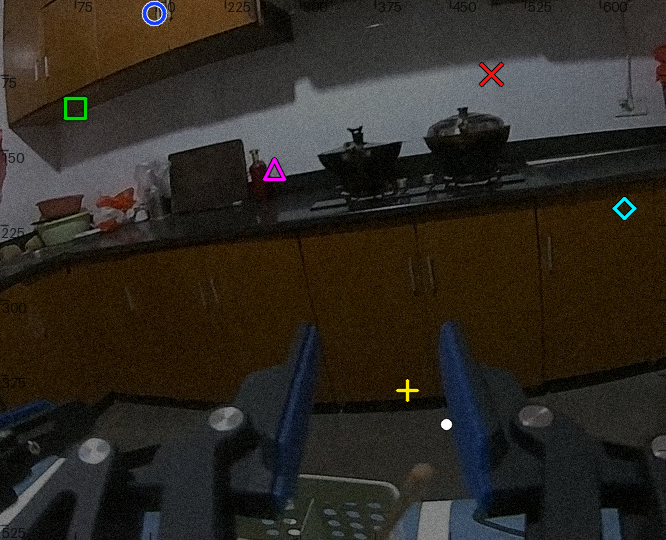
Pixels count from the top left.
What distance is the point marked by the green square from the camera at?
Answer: 206 centimeters.
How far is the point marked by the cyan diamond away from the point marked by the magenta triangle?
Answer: 146 centimeters.
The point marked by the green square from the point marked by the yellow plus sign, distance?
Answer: 219 centimeters.
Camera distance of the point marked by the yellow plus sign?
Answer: 155 centimeters.
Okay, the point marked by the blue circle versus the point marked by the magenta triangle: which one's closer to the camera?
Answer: The point marked by the blue circle.
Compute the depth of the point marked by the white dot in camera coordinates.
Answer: 146 centimeters.
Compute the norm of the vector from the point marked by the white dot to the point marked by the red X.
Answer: 139 centimeters.
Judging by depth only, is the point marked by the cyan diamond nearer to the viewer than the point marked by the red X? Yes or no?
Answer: Yes.
